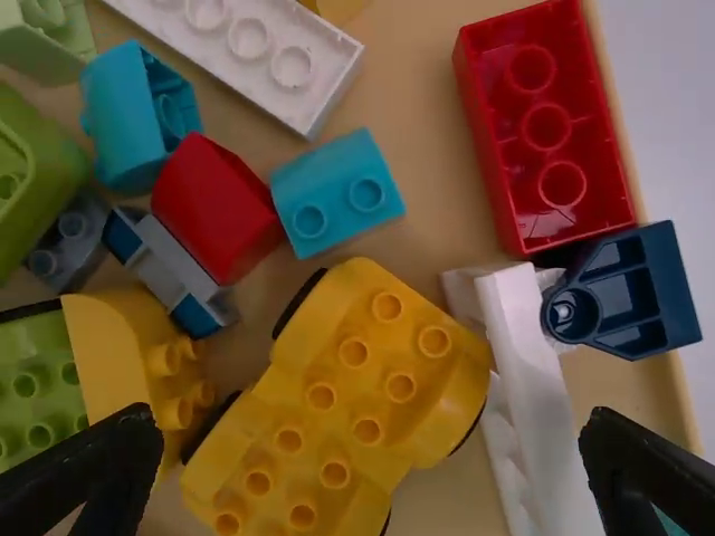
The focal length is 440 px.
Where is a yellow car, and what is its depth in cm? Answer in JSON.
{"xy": [348, 391], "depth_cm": 12.6}
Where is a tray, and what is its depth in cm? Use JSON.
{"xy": [430, 190], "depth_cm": 14.3}
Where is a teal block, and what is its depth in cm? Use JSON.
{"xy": [337, 193], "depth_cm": 11.7}
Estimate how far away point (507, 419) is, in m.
0.109
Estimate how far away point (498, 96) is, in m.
0.120
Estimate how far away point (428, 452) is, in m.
0.119
